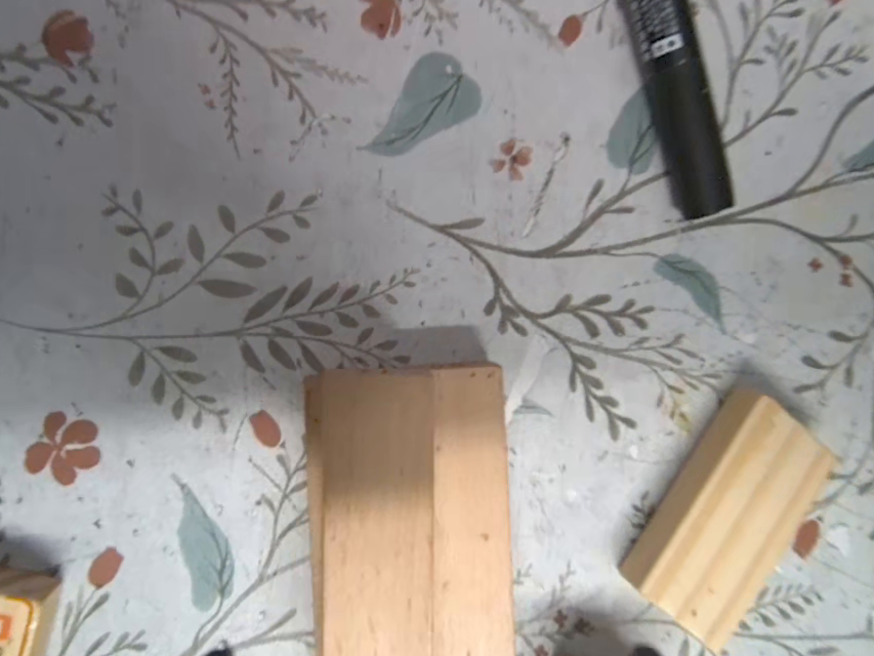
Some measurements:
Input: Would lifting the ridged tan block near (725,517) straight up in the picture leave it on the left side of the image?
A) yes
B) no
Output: B) no
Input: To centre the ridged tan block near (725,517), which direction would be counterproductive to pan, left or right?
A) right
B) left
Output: B) left
